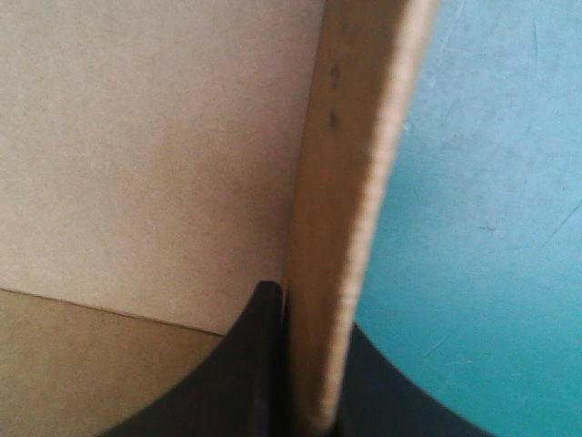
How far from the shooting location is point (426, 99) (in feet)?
0.50

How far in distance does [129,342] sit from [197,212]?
0.06 meters

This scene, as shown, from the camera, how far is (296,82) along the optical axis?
0.15 metres

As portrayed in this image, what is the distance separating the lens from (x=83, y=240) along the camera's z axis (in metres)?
0.17

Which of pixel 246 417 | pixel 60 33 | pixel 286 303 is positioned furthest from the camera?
pixel 60 33

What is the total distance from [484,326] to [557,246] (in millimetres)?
40

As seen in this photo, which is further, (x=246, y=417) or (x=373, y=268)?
(x=373, y=268)

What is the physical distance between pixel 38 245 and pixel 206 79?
9.3 centimetres

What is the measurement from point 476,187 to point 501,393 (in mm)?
87

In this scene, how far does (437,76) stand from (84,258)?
145 mm

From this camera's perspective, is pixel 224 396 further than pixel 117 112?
No

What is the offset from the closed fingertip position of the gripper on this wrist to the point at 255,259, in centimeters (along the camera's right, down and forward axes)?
(-1.4, -0.9, 4.9)

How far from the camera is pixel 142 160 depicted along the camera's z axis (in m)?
0.16

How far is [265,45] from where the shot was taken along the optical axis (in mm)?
149

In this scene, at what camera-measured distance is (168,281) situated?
0.18 metres

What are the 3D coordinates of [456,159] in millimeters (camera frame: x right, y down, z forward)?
(58, -13, 156)

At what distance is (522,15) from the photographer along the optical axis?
14.2cm

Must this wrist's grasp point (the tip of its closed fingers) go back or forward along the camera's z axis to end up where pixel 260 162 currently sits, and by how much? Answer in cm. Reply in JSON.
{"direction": "forward", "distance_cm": 3.8}

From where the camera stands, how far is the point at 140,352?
175mm

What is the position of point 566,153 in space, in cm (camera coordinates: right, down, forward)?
(9.3, -1.5, 15.3)

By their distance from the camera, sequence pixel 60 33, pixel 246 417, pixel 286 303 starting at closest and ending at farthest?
pixel 246 417 → pixel 286 303 → pixel 60 33

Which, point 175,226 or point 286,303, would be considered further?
point 175,226

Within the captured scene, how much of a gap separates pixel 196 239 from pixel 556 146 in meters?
0.13

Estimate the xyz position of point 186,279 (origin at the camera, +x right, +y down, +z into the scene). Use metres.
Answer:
(-0.040, 0.032, 0.176)

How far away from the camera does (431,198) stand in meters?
0.16

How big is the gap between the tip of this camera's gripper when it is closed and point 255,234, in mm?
51

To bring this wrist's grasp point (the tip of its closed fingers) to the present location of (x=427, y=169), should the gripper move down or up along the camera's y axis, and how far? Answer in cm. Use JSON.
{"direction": "up", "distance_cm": 4.2}
